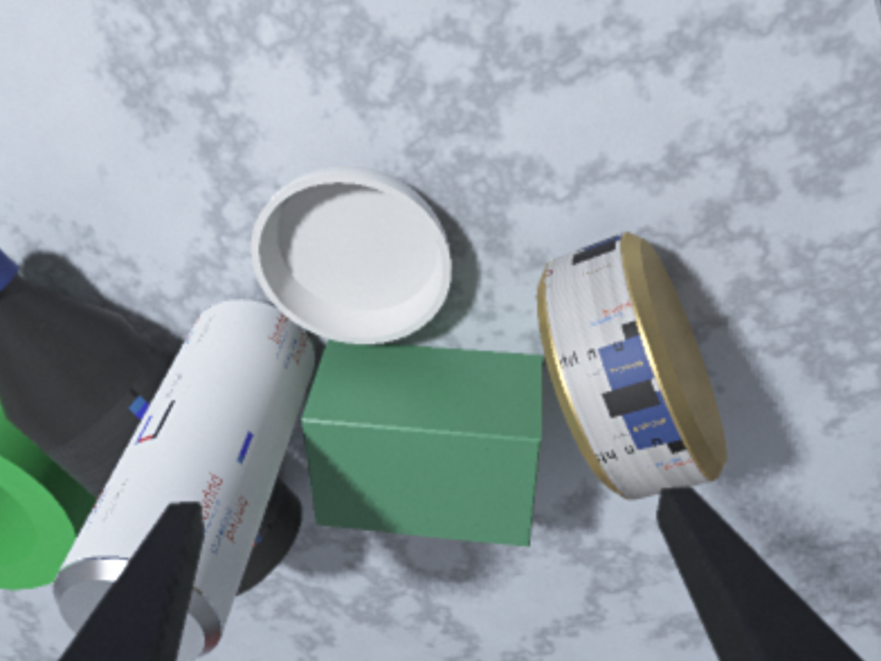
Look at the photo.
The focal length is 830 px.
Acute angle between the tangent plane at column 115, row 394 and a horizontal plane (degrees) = 59
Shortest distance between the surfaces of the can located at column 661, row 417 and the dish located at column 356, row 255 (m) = 0.03
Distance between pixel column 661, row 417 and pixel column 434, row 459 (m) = 0.10
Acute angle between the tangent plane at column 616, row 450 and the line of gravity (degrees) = 83
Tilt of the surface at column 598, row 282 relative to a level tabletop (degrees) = 79
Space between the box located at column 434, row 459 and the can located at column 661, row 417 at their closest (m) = 0.02
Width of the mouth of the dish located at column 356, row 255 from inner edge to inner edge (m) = 0.07
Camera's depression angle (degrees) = 51
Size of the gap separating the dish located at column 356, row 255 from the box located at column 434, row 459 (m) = 0.01
